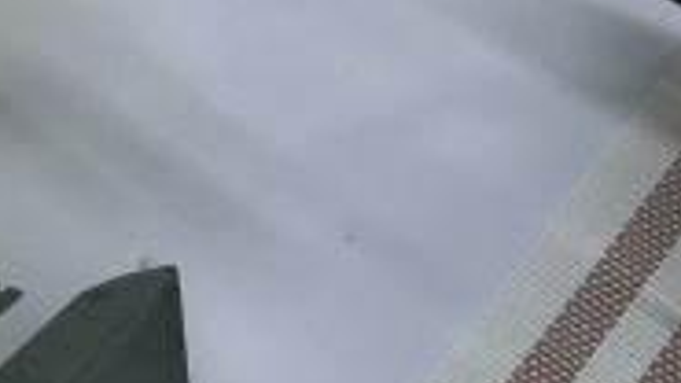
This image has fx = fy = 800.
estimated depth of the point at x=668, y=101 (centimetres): 19
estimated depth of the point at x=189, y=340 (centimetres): 19
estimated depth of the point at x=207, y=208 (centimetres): 20
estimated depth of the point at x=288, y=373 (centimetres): 18
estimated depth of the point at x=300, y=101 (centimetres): 21
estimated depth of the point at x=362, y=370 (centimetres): 18
